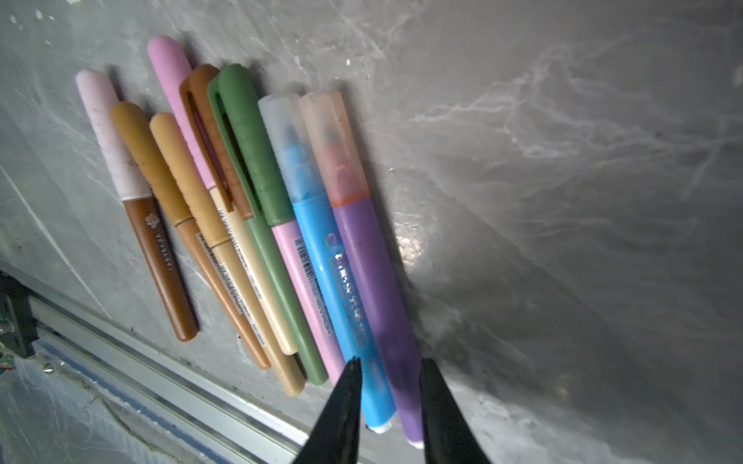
**Trimming the picture from its right side, which would disappear sooner: the purple felt-tip pen near [321, 105] or the brown pen near [127, 115]?**
the purple felt-tip pen

**Project the centers of the purple felt-tip pen near [321, 105] and the brown pen near [127, 115] onto the image's horizontal axis. Which end of the resulting interval, left or right, comes from the purple felt-tip pen near [321, 105]?**
right

